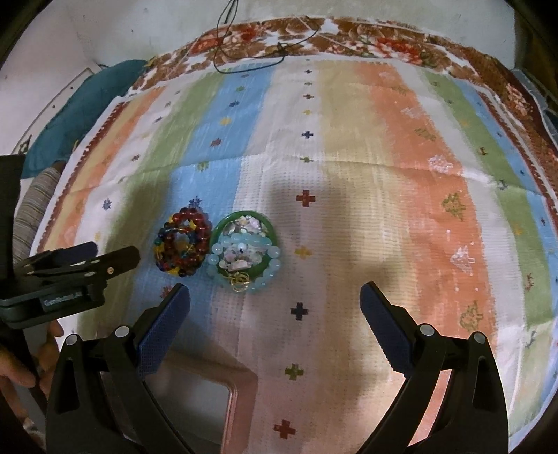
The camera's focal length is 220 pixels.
1. Between the point at (204,142) and the point at (186,260), how far is it?
1: 0.202 m
2: 0.133 m
3: 0.087 m
1
2. Checking: how far is the point at (111,168) from my camera right now?
1: 0.721 m
2: 0.342 m
2
3. How much farther off is the point at (204,142) than the point at (362,273)?
1: 0.127 m
2: 0.278 m
1
4. I'm wondering how far the point at (256,380) is from the point at (362,273).
1: 0.139 m
2: 0.066 m
3: 0.032 m
1
5. What depth would a depth sensor at the camera report for the point at (186,260)?
1: 0.139 m
2: 0.091 m
3: 0.213 m
4: 0.327 m
3
